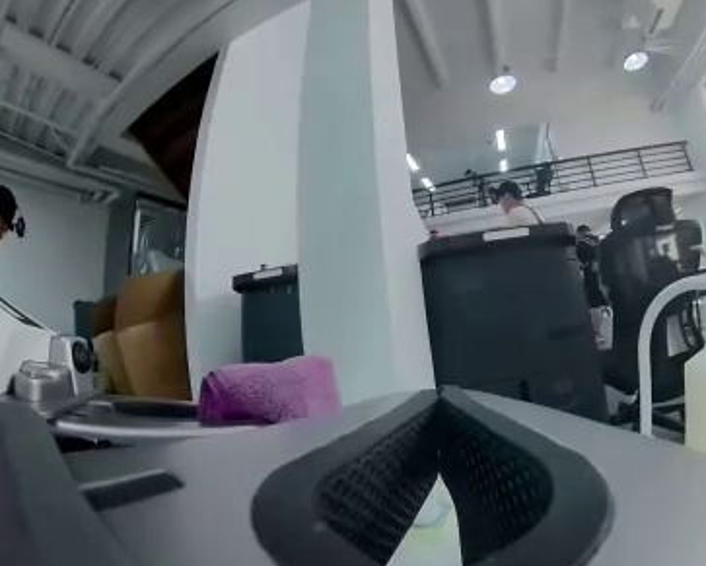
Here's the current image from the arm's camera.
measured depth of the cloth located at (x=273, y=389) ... 0.156 m
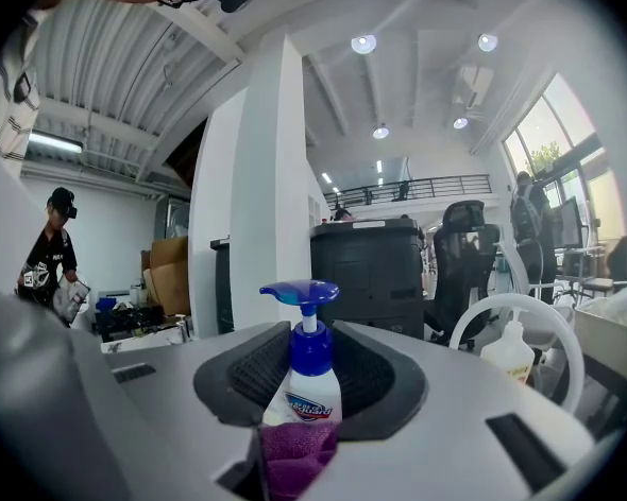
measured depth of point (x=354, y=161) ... 5.534 m
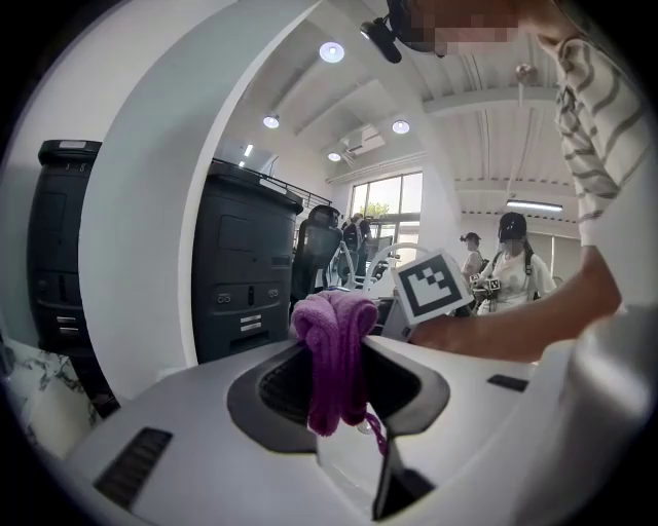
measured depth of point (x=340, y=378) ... 0.085 m
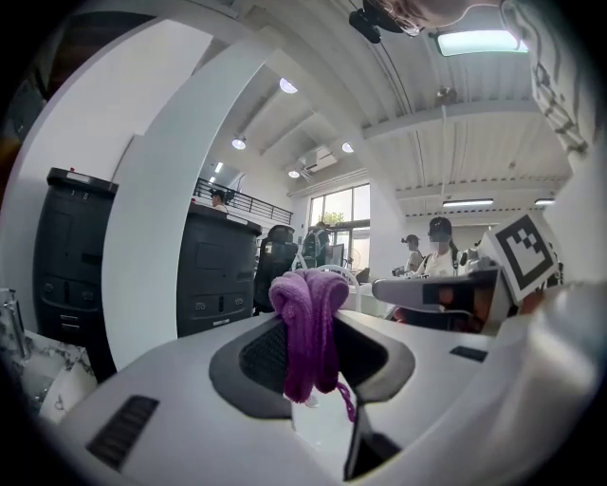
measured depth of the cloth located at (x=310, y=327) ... 0.087 m
